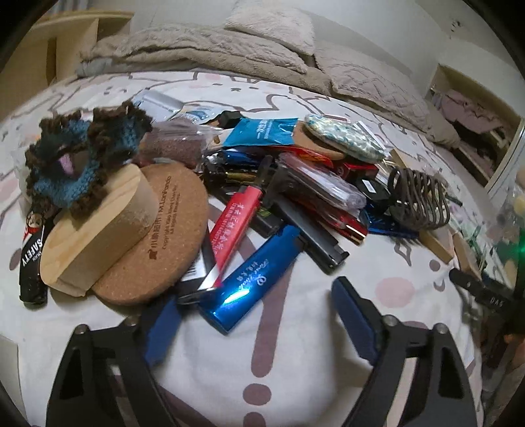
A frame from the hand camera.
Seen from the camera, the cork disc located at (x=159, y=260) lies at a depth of 8.7 centimeters.
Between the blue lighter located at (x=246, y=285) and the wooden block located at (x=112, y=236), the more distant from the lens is the blue lighter.
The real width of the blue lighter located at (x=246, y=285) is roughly 2.1 centimeters.
